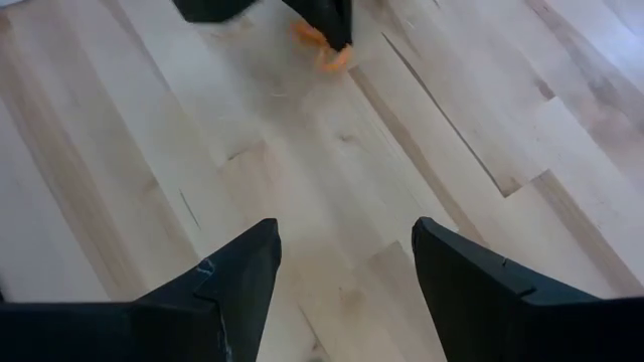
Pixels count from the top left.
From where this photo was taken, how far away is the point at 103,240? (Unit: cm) Around 25.1 centimeters.
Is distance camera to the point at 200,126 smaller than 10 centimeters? No.
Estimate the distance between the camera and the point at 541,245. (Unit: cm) Around 24.4 centimeters.
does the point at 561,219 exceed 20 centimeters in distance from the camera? Yes.
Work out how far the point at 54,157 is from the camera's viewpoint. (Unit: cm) Around 26.4 centimeters.
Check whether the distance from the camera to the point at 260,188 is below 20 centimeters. No.
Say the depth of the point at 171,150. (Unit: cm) Around 26.3 centimeters.
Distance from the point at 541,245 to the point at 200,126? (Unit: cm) Around 28.1 centimeters.
